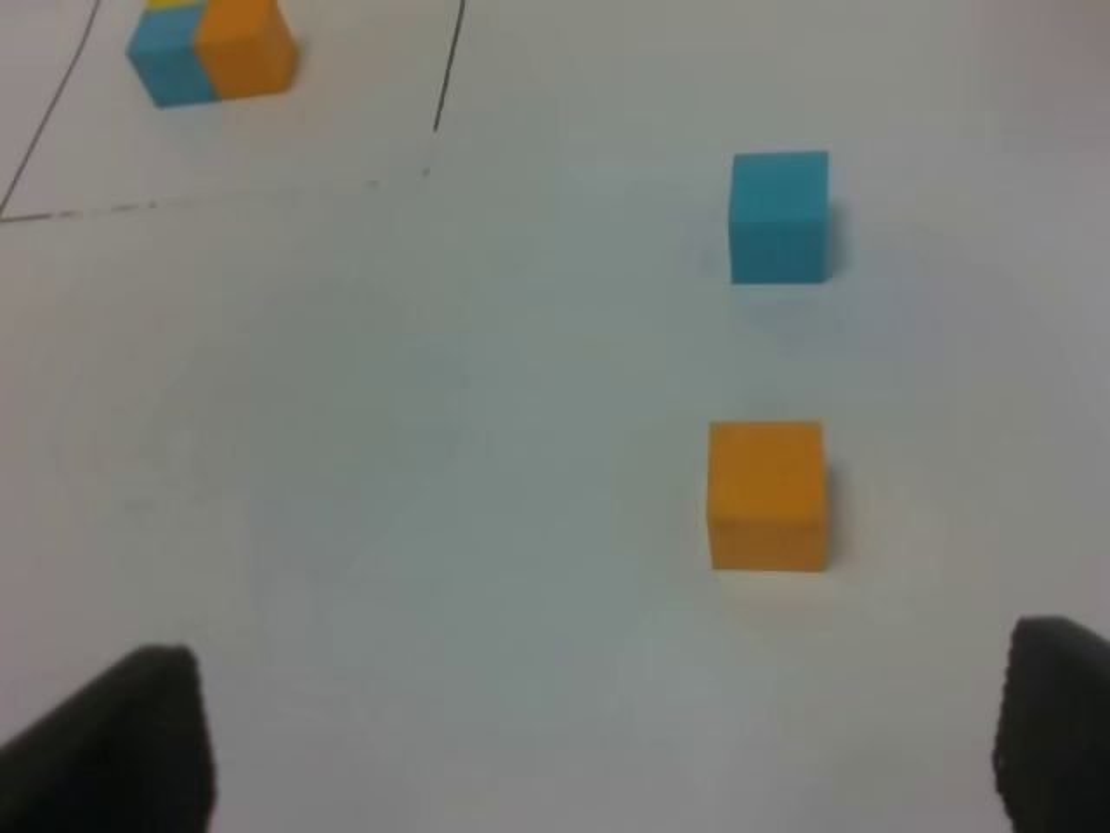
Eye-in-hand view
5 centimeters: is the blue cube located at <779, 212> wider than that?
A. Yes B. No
B. No

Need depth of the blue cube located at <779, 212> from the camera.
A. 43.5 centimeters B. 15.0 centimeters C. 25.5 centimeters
A. 43.5 centimeters

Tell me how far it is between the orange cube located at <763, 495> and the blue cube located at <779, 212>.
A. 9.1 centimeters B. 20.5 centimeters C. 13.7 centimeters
C. 13.7 centimeters

